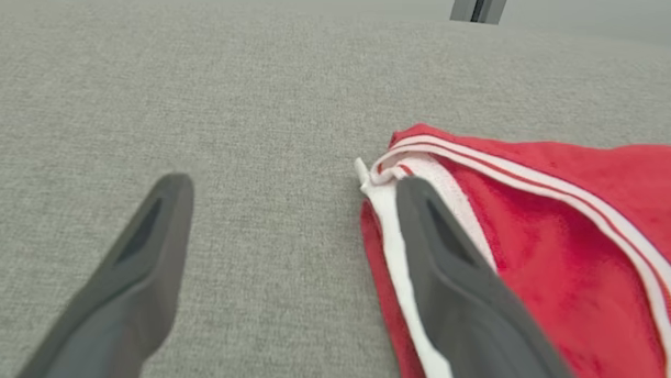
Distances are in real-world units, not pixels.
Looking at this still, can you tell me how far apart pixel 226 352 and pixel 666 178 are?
0.553 feet

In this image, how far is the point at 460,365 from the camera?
0.258ft

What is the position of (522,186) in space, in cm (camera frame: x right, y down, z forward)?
(6.6, -0.1, 19.5)

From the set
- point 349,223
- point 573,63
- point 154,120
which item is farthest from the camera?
point 573,63

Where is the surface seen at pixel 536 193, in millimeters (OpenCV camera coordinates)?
(70, 2, 192)

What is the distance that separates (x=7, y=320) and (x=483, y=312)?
0.158 m

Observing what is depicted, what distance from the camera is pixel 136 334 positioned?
0.254 feet

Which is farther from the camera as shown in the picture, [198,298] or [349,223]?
[349,223]

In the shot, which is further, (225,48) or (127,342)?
(225,48)

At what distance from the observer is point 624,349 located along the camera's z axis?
0.507ft

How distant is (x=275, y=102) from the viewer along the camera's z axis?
0.919 ft

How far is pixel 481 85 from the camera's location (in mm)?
319

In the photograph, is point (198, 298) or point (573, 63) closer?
point (198, 298)

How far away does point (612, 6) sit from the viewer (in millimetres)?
721

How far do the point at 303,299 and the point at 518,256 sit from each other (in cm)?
7.4

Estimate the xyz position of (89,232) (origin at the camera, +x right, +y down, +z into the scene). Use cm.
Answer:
(-9.2, 1.6, 19.9)

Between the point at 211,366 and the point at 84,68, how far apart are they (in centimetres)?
20.1

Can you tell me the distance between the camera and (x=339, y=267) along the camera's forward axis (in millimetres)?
201

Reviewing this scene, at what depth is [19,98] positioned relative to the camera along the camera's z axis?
261mm

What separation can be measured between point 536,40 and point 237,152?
0.802 feet

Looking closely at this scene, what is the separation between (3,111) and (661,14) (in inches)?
31.15

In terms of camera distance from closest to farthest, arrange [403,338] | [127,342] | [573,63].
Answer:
[127,342], [403,338], [573,63]

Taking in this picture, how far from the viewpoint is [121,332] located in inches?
2.91
